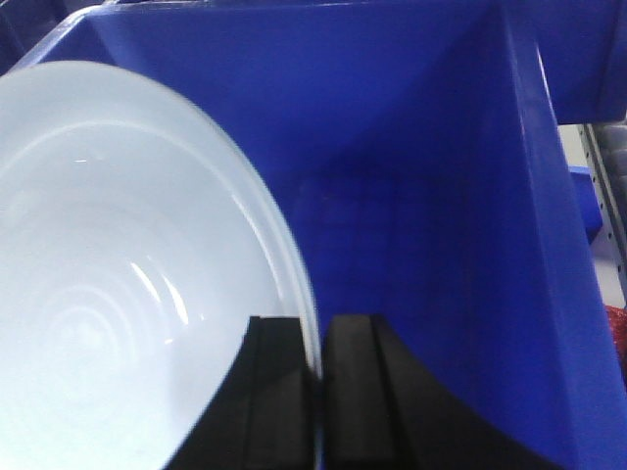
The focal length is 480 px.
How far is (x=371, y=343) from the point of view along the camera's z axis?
102mm

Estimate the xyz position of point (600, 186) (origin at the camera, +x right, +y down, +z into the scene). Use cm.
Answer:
(27.5, -3.1, 46.5)

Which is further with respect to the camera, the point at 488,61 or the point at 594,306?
the point at 488,61

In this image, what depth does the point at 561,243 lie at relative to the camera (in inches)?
7.84

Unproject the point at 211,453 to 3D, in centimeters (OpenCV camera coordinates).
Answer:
(-1.5, 3.4, 7.0)

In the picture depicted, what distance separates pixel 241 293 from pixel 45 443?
8.7 cm

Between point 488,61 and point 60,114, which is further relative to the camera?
point 488,61

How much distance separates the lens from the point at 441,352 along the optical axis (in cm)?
34.8

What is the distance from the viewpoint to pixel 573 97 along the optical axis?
432 millimetres

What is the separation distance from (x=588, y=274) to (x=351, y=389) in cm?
14.0

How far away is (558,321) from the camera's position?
17.7cm

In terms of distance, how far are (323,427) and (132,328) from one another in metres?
0.095

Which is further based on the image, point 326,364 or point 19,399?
point 19,399

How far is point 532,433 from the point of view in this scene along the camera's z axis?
0.197 meters

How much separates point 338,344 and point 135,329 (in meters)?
0.083

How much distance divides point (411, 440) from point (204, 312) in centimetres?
9.1

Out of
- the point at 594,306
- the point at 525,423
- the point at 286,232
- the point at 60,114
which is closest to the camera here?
the point at 286,232

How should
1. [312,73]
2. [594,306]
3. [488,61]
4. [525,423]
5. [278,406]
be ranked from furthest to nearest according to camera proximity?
[312,73]
[488,61]
[525,423]
[594,306]
[278,406]

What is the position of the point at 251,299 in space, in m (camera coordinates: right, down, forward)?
(-0.018, 0.023, 0.136)

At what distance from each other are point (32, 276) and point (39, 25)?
450 mm

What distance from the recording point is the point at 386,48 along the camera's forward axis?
378 mm

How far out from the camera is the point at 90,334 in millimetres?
160

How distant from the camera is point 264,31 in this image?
1.259 ft
